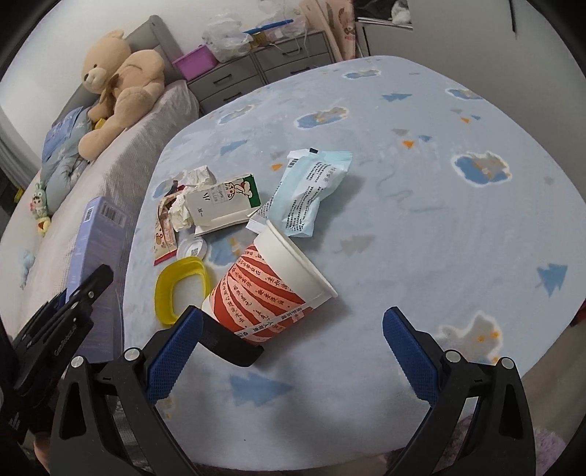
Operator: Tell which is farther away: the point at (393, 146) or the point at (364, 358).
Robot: the point at (393, 146)
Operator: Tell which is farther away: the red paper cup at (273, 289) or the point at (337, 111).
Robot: the point at (337, 111)
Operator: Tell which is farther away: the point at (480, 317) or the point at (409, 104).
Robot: the point at (409, 104)
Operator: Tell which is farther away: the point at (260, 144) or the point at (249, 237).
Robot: the point at (260, 144)
